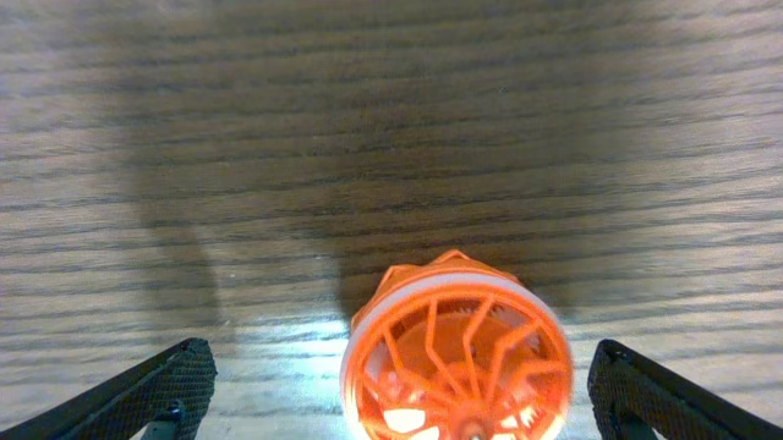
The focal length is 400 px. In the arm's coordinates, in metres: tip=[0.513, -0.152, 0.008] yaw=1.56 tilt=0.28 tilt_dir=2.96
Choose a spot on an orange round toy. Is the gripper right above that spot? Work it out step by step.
Orange round toy: at (458, 370)
Going straight down, the gripper lands at: (390, 361)
Error right in the picture: about 0.013 m
Error up in the picture: about 0.006 m (as if seen from straight overhead; perspective puts the point's pixel below the landing spot)
Picture right, in the arm's axes = (cos(yaw), sin(yaw)) = (cos(1.56), sin(1.56)) = (0.011, 1.000)
Picture up, in the arm's axes = (-sin(yaw), cos(yaw)) = (-1.000, 0.011)
Move = error right * picture right + error up * picture up = 0.013 * (0.011, 1.000) + 0.006 * (-1.000, 0.011) = (-0.006, 0.013) m
Goal = tip + move = (0.513, -0.152) + (-0.006, 0.013) = (0.507, -0.139) m
Distance to move = sqrt((-0.006)^2 + 0.013^2) = 0.014 m
Lined up (within 0.02 m)? 0.014 < 0.02, so yes
